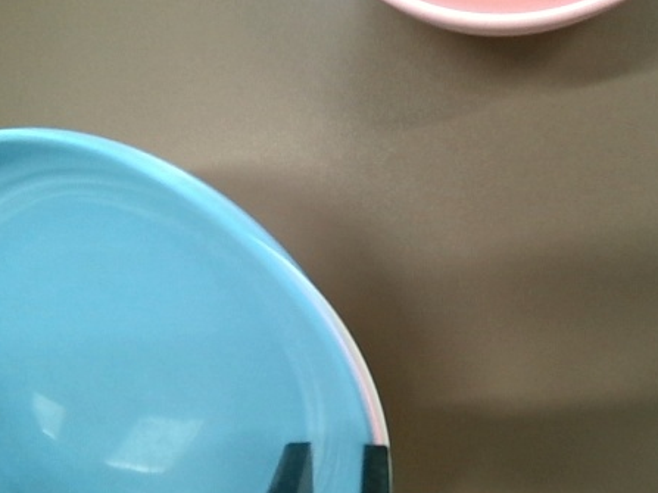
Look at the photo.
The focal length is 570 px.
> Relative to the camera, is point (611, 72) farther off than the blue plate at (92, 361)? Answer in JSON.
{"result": false}
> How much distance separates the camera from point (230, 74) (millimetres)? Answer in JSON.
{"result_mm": 232}
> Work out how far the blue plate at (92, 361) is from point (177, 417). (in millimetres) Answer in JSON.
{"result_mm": 39}
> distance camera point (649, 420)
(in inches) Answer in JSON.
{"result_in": 7.6}
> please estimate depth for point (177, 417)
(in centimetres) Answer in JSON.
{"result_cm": 22.1}
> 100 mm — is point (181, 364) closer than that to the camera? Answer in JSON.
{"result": false}
